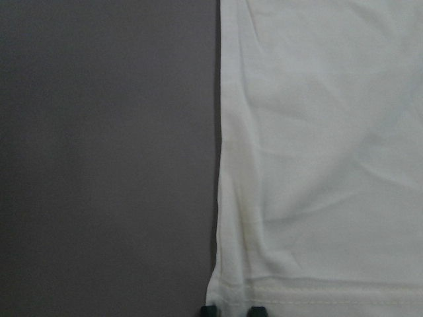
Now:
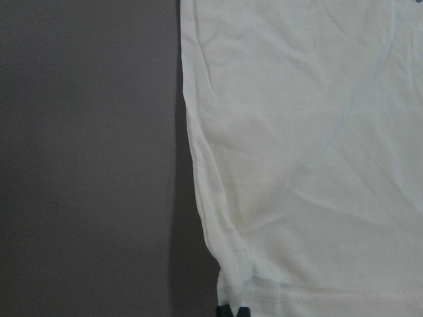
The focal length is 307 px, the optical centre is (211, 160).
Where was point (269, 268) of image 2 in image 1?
[336, 259]
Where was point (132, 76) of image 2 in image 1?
[164, 31]
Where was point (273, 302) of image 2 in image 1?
[342, 300]
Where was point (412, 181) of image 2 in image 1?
out of view
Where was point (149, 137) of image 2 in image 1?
[185, 103]
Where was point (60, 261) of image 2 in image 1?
[85, 249]
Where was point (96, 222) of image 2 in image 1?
[125, 203]
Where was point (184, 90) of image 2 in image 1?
[225, 46]
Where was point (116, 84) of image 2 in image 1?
[145, 40]
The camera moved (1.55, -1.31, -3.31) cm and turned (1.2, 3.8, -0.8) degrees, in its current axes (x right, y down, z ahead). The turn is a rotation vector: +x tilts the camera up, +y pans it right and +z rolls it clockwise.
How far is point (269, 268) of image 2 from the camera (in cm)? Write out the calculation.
Same point in image 1: (336, 259)
Lens distortion: small
Without the rotation = (336, 259) rotated by (-1.2, -3.8, 0.8) degrees = (312, 265)
Shift in x = 312 - 269 = 43 px
Pixels from centre = 312 - 211 = 101 px
Depth = (focal length * move right - pixels from centre * move ahead) / shift = (307 * 1.55 - 101 * (-3.31)) / 43 = (475.85 - (-334.31)) / 43 = 810.16 / 43 = 18.8 cm
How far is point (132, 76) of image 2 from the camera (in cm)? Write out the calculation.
Same point in image 1: (164, 31)
Lens distortion: small
Without the rotation = (164, 31) rotated by (-1.2, -3.8, 0.8) degrees = (145, 36)
Shift in y = 36 - 76 = -40 px
Pixels from centre = 36 - 160 = -124 px
Depth = (focal length * move down - pixels from centre * move ahead) / shift = (307 * (-1.31) - (-124) * (-3.31)) / (-40) = (-402.17 - 410.44) / (-40) = -812.61 / (-40) = 20.3 cm
